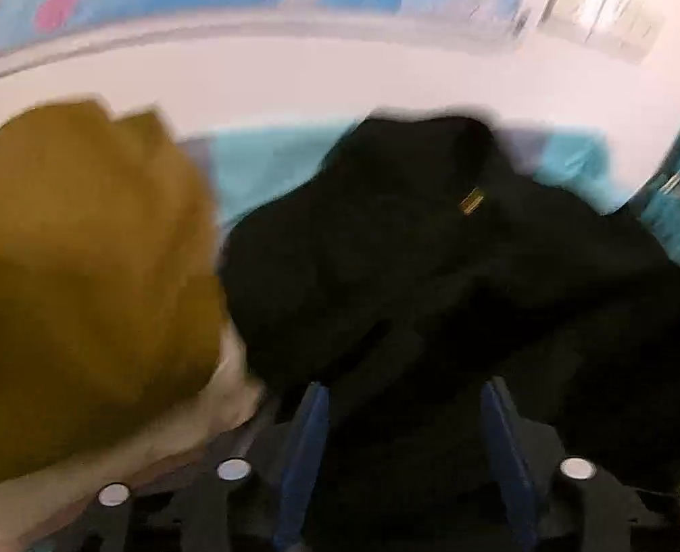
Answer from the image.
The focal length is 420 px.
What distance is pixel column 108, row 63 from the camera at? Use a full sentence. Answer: In this image, the depth of pixel column 108, row 63 is roughly 24.5 cm.
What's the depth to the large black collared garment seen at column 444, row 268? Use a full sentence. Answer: The photo places the large black collared garment seen at column 444, row 268 at a depth of 30.4 cm.
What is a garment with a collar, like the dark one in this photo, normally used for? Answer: It is worn on the upper body for covering and warmth.
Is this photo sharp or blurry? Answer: Somewhat blurry
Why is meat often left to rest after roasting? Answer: So it keeps more of its juices
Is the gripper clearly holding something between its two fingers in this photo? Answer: No, its fingers are spread apart in front of dark fabric, with nothing clearly gripped.
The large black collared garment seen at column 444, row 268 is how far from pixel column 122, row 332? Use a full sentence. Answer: The segment joining pixel column 122, row 332 and the large black collared garment seen at column 444, row 268 has a length of 22.5 cm.
